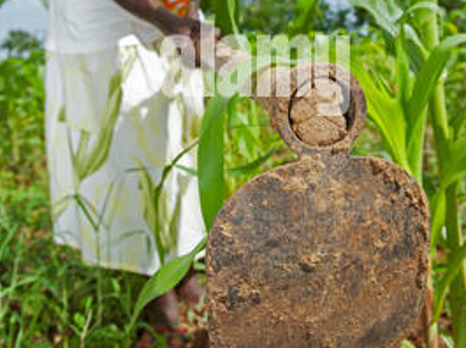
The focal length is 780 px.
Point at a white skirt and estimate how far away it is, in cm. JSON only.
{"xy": [123, 153], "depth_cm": 160.2}
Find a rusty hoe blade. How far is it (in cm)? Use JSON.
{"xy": [317, 243], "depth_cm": 76.0}
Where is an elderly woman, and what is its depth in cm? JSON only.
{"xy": [146, 14], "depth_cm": 146.6}
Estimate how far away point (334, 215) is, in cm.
76.2
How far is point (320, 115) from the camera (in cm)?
75.1
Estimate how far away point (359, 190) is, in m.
0.770
